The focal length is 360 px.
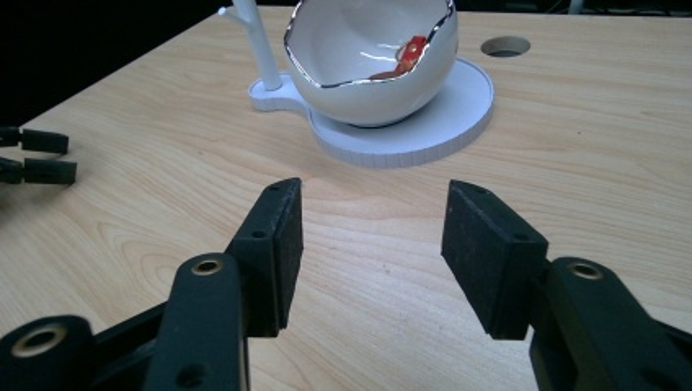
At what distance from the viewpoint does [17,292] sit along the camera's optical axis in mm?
273

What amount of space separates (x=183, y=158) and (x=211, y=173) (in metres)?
0.05

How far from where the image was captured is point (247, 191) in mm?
301

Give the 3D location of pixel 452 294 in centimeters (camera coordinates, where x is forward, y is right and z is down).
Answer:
(20.3, 6.2, 5.7)

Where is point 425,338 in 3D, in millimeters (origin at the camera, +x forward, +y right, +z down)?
(189, 43, 77)

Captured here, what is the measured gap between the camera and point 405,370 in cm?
18.0

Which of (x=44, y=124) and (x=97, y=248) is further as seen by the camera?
(x=44, y=124)

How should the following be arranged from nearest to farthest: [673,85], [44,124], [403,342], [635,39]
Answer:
[403,342], [673,85], [635,39], [44,124]

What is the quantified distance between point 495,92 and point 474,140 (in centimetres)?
7.4

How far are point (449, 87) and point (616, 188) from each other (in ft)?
0.51

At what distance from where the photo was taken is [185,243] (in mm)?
273

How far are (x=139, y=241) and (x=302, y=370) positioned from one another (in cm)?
18.1

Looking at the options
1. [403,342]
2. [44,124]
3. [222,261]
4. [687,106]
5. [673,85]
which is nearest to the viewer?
[222,261]

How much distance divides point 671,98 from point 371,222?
0.843 ft

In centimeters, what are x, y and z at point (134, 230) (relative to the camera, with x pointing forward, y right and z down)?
(29.5, -17.6, 3.0)

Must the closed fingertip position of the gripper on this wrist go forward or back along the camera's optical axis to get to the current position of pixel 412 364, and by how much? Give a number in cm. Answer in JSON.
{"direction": "forward", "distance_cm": 6.9}

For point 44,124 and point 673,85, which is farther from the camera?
point 44,124

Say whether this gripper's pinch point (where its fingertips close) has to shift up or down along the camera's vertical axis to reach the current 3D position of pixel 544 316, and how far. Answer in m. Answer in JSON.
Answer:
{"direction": "down", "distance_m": 0.018}

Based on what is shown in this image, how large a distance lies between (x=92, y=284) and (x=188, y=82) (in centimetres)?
30.9

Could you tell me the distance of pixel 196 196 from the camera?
31.0 cm

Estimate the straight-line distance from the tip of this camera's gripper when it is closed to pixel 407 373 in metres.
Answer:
0.11

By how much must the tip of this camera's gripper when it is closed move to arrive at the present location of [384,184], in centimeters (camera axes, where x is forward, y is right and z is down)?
(16.1, 2.1, -1.5)

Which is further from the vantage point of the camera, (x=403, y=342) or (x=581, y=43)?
(x=581, y=43)

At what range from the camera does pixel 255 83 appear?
0.40m

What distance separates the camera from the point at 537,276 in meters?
0.07

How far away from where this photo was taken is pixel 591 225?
0.705 feet

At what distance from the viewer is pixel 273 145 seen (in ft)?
1.11
